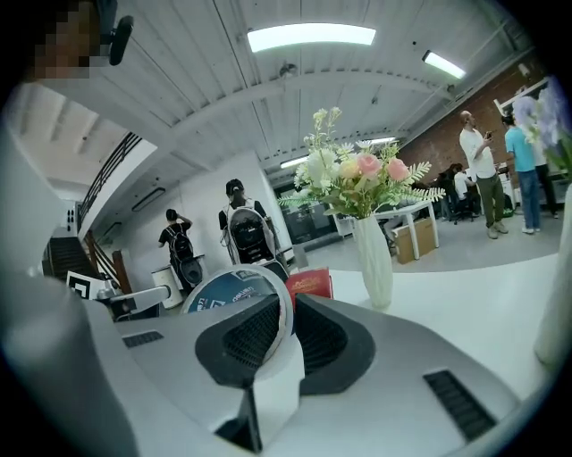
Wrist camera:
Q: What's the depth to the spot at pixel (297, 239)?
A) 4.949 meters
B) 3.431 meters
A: A) 4.949 meters
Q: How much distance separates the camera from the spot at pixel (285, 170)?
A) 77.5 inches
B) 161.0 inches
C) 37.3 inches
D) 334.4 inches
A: B) 161.0 inches
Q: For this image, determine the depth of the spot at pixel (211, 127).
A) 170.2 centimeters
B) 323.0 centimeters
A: A) 170.2 centimeters
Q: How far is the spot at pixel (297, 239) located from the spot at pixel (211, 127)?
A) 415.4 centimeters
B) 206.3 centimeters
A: A) 415.4 centimeters
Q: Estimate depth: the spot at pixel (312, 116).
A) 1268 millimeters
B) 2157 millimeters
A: B) 2157 millimeters
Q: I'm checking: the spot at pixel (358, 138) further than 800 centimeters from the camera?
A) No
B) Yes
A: A) No
